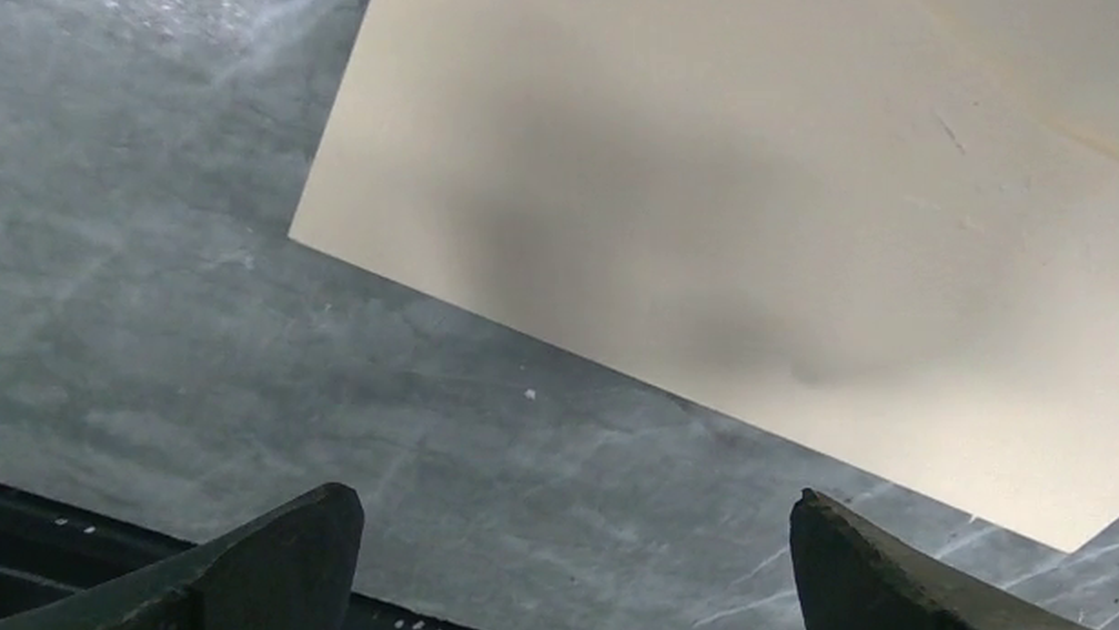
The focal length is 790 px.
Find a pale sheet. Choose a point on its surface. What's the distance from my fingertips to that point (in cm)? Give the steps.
Where the fingertips would meet: pixel (571, 501), depth ~ 14.9 cm
Pale sheet: pixel (694, 166), depth ~ 14.3 cm
Ahead = object depth - fingertip depth = 14.3 - 14.9 = -0.6 cm
Right of the fingertips ~ 2.3 cm
Down from the fingertips ~ -6.2 cm
Total distance = sqrt(ahead**2 + right**2 + down**2) = sqrt((-0.6)**2 + 2.3**2 + (-6.2)**2) = 6.6 cm
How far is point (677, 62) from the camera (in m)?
0.131
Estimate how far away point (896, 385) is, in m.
0.180
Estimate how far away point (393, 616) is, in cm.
21.6
